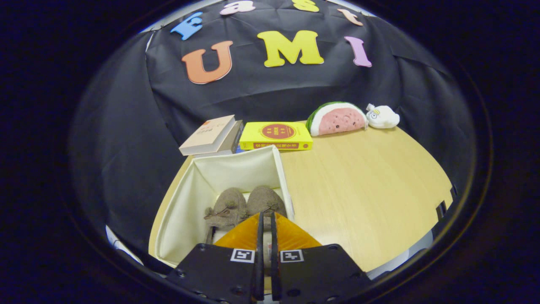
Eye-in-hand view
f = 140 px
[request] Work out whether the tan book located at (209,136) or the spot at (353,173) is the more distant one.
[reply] tan book located at (209,136)
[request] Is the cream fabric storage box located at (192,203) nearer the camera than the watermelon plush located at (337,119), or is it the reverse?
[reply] cream fabric storage box
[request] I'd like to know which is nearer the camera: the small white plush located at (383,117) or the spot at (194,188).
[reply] spot at (194,188)
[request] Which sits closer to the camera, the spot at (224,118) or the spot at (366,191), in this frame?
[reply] spot at (366,191)
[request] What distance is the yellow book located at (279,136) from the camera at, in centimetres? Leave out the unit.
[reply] 49.7
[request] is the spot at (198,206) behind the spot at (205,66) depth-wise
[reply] no
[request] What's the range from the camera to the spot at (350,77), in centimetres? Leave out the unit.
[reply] 63.9
